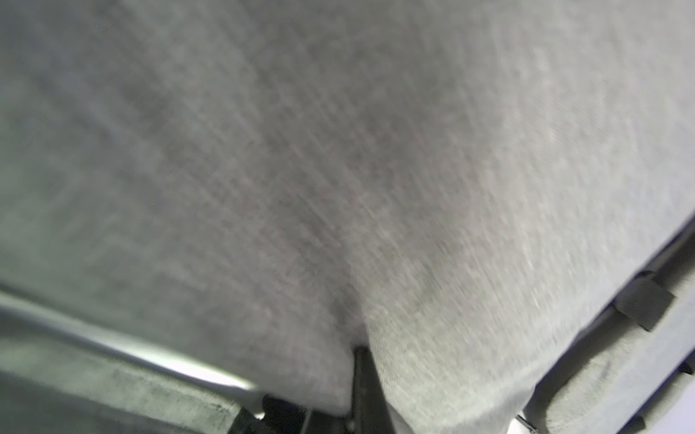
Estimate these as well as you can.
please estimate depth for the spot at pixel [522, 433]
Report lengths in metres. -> I'd estimate 0.247 metres.
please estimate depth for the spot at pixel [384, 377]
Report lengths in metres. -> I'd estimate 0.114 metres.
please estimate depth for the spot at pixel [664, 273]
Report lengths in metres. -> I'd estimate 0.251 metres.
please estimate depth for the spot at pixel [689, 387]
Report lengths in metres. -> I'd estimate 0.461 metres.
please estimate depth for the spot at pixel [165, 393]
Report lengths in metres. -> I'd estimate 0.102 metres.
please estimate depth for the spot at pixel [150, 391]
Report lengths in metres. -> I'd estimate 0.100 metres.
